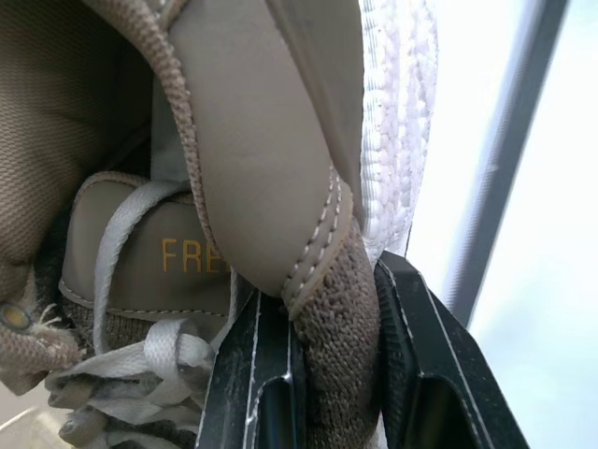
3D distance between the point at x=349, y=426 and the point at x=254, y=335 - 1.0 inches
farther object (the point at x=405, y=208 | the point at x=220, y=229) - the point at x=405, y=208
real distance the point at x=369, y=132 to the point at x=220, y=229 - 1.7 inches
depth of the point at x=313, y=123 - 2.4 inches
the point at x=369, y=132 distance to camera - 3.3 inches
